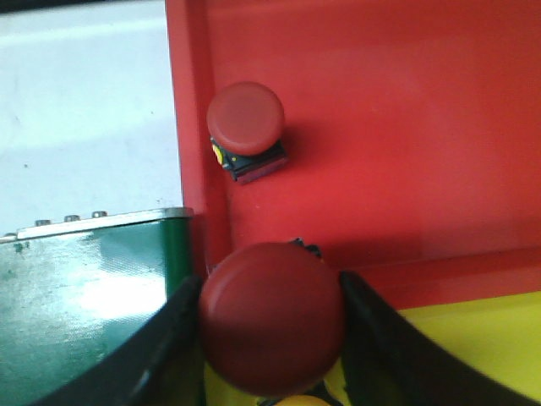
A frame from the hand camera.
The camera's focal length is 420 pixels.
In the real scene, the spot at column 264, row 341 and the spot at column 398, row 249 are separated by 0.189 metres, point to point.
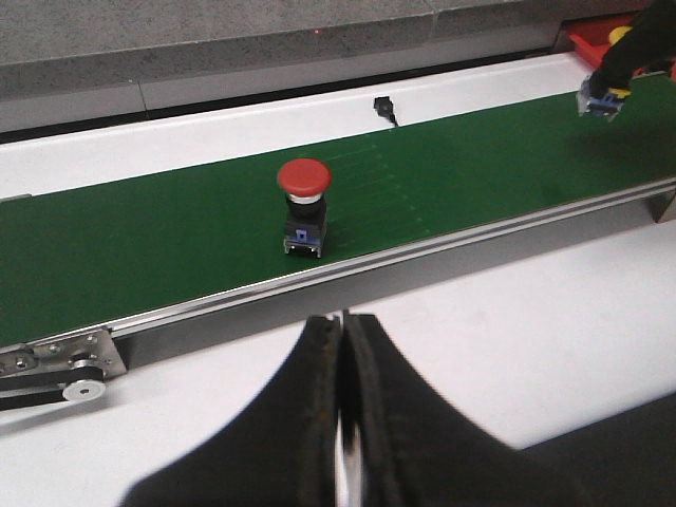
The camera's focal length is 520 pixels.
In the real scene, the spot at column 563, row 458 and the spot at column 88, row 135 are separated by 0.585 metres, point to point.
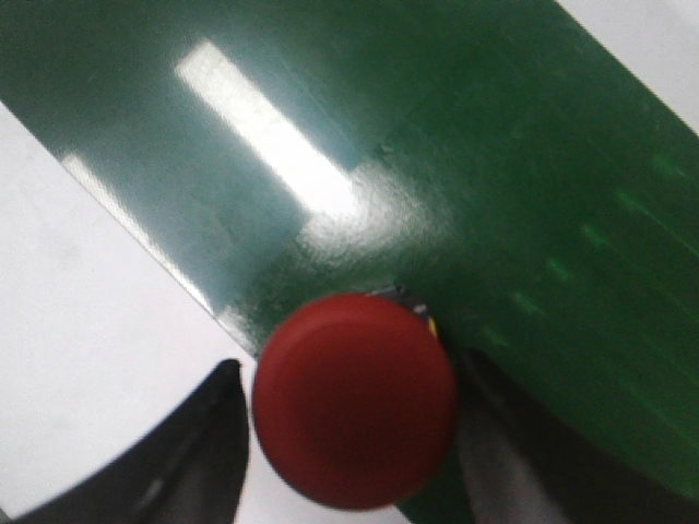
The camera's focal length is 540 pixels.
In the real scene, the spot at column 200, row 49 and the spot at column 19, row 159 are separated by 0.133 metres, point to point.
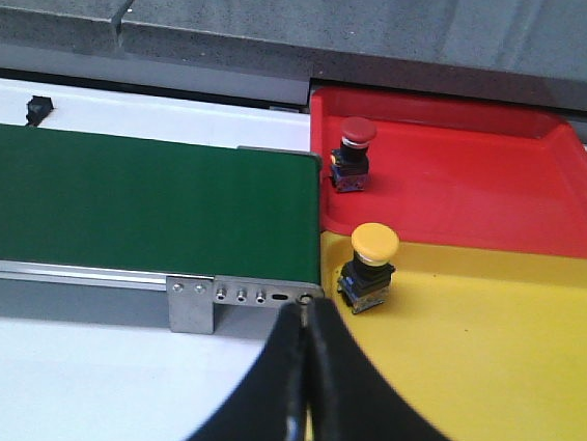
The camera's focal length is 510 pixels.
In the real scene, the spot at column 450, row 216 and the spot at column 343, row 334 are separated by 0.459 metres, point to point.
